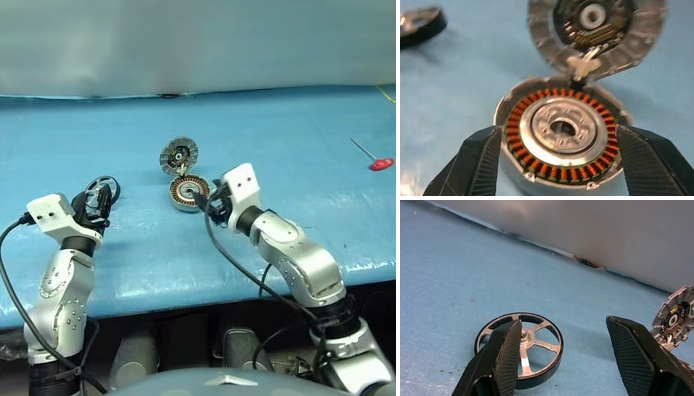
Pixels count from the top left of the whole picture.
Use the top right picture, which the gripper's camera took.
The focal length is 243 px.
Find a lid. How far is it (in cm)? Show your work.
Location: (596, 17)
Edge pixels: (527, 20), (663, 20)
Size in the image = 663 - 527 = 136 px
True size ~ 8.8 cm
Depth = focal length * true size / size in the image = 243 * 8.8 / 136 = 15.7 cm
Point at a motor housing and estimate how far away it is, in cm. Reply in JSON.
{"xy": [560, 136], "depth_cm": 15.4}
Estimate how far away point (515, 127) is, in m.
0.160
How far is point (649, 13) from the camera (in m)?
0.152
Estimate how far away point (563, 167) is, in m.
0.139
